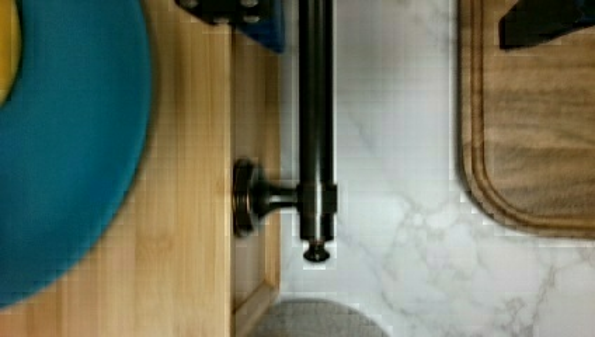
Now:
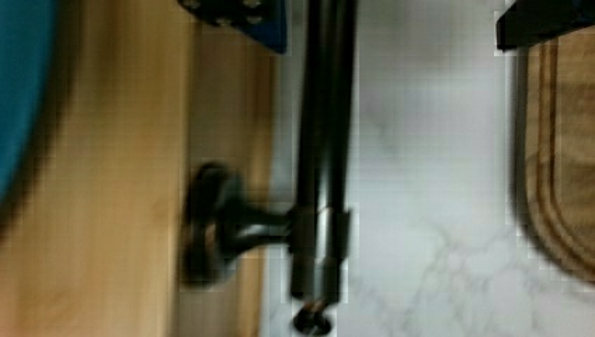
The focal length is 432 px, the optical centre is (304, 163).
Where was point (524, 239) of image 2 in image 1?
[467, 202]
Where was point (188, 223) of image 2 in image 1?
[235, 197]
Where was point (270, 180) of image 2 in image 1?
[281, 168]
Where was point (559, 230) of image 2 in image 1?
[490, 194]
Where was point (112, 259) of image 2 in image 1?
[193, 216]
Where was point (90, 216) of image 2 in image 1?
[178, 192]
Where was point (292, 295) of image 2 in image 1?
[302, 238]
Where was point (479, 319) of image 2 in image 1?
[437, 260]
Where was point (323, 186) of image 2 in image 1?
[317, 168]
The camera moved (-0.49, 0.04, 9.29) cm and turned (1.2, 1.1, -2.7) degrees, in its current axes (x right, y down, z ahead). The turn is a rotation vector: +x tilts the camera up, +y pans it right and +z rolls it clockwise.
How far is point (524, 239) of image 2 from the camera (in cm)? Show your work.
In image 1: (467, 202)
Lens distortion: small
Corrected for the turn = (467, 202) rotated by (-1.2, -1.1, 2.7) degrees = (456, 218)
Disparity in x = 456 - 524 = -68 px
Pixels from centre = 456 - 304 = 152 px
Depth = (focal length * move right - pixels from centre * move ahead) / disparity = (432 * (-0.49) - 152 * 9.29) / (-68) = (-211.68 - 1412.08) / (-68) = -1623.76 / (-68) = 23.9 cm
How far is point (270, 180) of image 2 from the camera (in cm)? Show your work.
In image 1: (281, 168)
Lens distortion: small
Corrected for the turn = (281, 168) rotated by (-1.2, -1.1, 2.7) degrees = (272, 176)
Disparity in y = 176 - 180 = -4 px, too small to triangulate
Depth: about 26.0 cm
